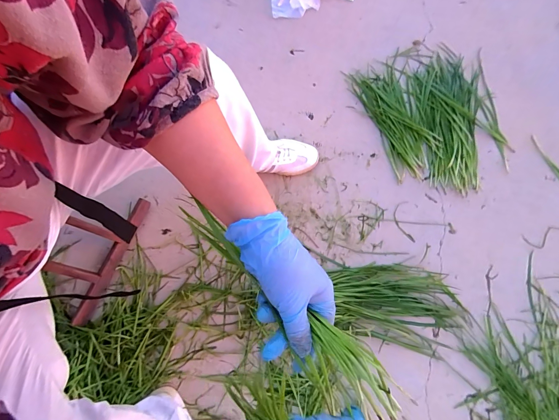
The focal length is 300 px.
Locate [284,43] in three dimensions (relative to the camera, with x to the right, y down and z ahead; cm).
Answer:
(1.6, -52.7, 95.6)

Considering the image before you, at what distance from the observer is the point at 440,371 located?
25.89 inches

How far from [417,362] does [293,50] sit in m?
0.917

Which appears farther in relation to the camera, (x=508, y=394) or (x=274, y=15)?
(x=274, y=15)

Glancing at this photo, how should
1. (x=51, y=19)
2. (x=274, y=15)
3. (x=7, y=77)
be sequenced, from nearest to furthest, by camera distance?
(x=51, y=19)
(x=7, y=77)
(x=274, y=15)

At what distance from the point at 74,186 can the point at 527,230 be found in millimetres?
941

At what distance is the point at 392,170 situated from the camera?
78.5 cm

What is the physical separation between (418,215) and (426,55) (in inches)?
20.36

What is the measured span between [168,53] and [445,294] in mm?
729

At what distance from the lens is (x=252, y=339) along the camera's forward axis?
2.273ft

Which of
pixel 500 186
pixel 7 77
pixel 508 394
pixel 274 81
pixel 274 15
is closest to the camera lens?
pixel 7 77

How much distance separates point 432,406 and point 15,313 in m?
0.753

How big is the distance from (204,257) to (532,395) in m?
0.773

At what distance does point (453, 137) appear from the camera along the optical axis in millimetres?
787

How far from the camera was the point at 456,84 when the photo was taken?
33.34 inches

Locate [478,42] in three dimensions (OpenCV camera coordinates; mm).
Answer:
(592, -496, 899)

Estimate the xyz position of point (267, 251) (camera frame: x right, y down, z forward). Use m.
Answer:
(-0.010, 0.034, 0.249)

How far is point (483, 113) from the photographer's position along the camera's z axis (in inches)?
31.80

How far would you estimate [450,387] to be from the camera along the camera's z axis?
2.119ft

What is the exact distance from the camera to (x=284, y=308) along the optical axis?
257mm

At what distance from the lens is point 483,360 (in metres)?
0.656

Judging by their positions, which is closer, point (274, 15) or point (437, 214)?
point (437, 214)

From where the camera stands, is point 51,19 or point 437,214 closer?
point 51,19
